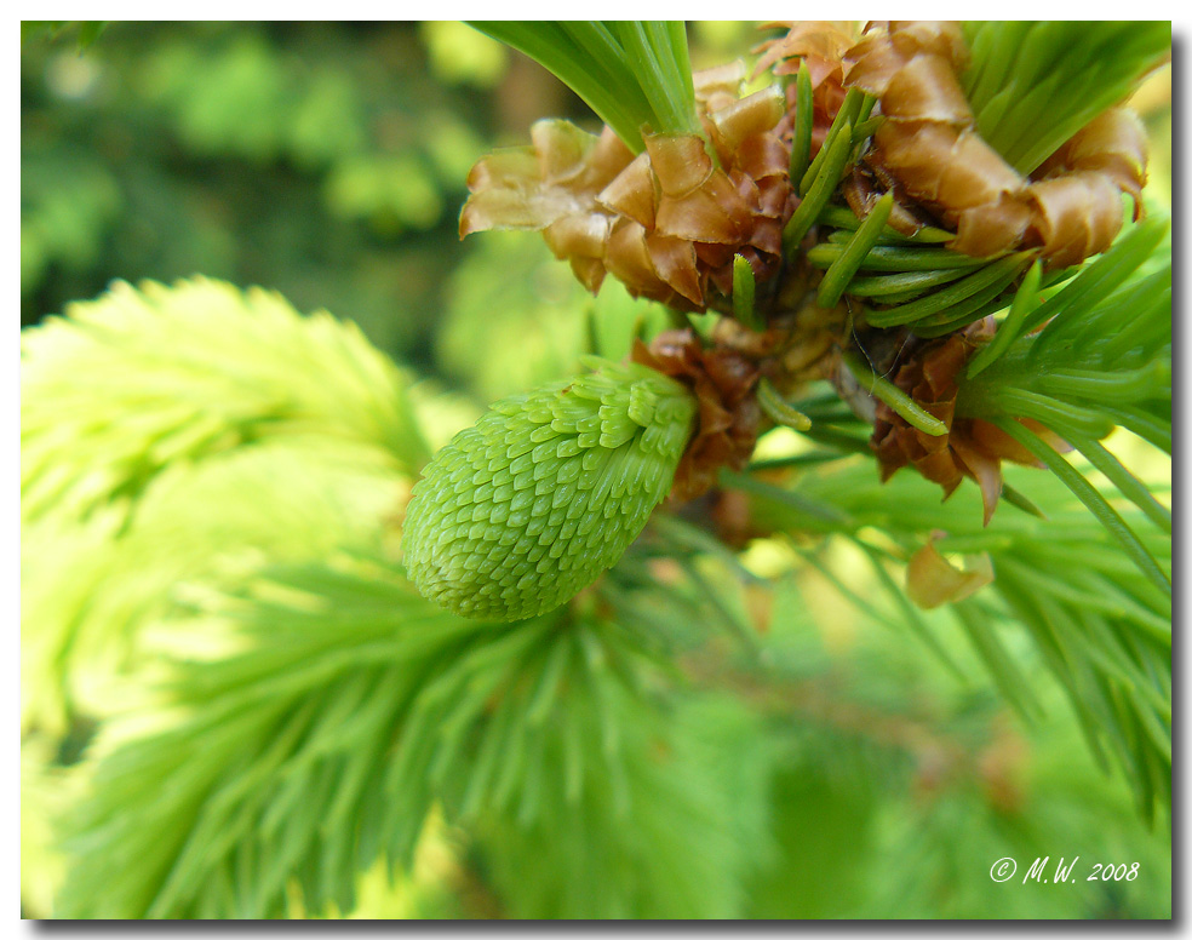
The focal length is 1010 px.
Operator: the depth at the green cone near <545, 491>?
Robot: Close to 51 millimetres.
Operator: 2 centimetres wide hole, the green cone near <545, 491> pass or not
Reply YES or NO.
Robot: YES
